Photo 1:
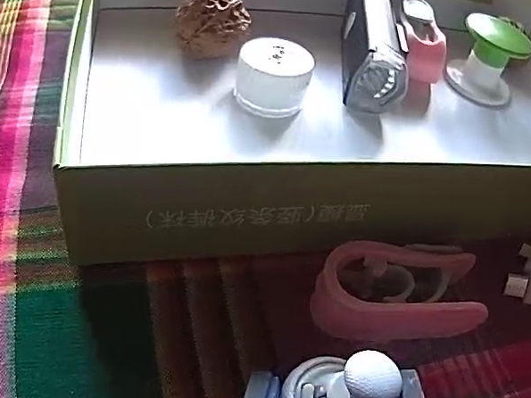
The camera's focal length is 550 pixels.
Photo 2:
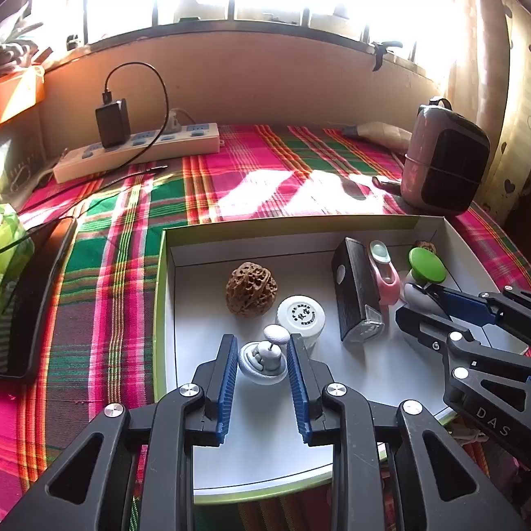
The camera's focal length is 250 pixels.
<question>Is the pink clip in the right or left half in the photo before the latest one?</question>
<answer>Right.</answer>
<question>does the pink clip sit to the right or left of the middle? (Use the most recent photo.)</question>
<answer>Right.</answer>
